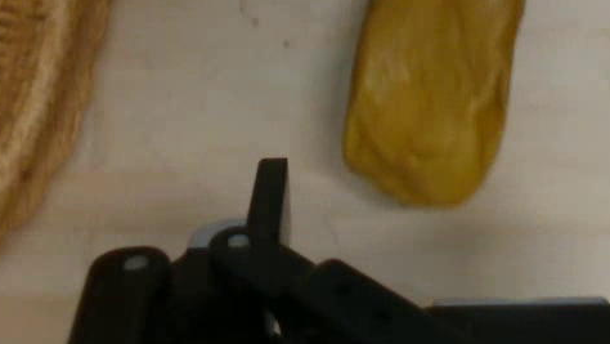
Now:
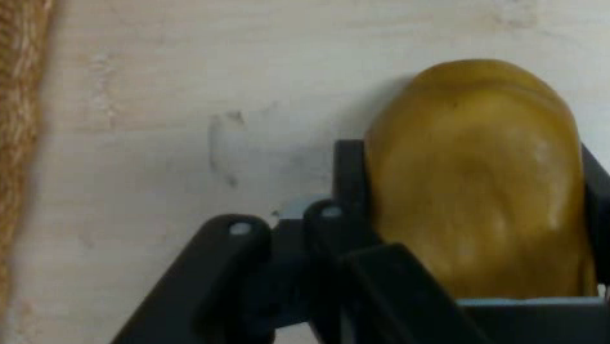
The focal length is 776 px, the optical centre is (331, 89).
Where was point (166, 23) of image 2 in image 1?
out of view
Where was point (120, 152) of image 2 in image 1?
[174, 0]
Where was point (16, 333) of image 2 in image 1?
[93, 127]
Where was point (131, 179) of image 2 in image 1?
[182, 19]
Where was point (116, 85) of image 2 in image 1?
out of view
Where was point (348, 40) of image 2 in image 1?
out of view
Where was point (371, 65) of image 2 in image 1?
out of view
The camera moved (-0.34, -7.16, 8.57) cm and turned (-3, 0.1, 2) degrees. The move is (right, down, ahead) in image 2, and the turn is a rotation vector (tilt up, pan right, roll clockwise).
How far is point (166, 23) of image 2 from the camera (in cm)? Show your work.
Match in image 1: out of view, so can't triangulate
Estimated depth ≈ 24.2 cm
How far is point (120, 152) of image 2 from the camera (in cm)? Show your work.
Match in image 1: (174, 0)
Lens distortion: small
Corrected for the turn = (174, 0) rotated by (3, -0.1, -2) degrees = (168, -36)
Parallax in y = -36 - 152 = -188 px
Pixels from centre = -36 - 89 = -125 px
Depth = (focal length × move down - pixels from centre × move ahead) / parallax = (776 × (-7.16) - (-125) × 8.57) / (-188) = (-5556.16 - (-1071.25)) / (-188) = -4484.91 / (-188) = 23.9 cm
